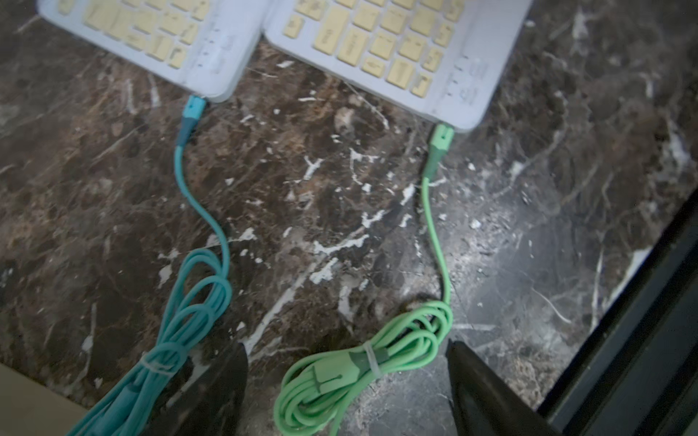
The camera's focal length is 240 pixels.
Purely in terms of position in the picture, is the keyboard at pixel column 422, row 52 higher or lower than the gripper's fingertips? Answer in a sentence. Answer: The keyboard at pixel column 422, row 52 is higher in the picture.
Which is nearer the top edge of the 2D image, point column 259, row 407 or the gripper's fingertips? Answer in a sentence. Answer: The gripper's fingertips are nearer the top of the 2D image than point column 259, row 407.
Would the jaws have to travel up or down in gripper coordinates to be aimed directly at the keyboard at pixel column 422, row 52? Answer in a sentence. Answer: To aim directly at the keyboard at pixel column 422, row 52, the end effector must shift, in its own frame, up.
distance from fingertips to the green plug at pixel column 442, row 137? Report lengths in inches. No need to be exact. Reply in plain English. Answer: Straight-line range from the fingertips to the green plug at pixel column 442, row 137: 5 in.
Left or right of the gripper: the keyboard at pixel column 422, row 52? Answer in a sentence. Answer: Measured against the claw, the keyboard at pixel column 422, row 52 lies right.
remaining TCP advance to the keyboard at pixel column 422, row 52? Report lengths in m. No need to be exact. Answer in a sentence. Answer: The forward offset of the keyboard at pixel column 422, row 52 from the gripper's fingertips along the approach axis is 0.12 m.
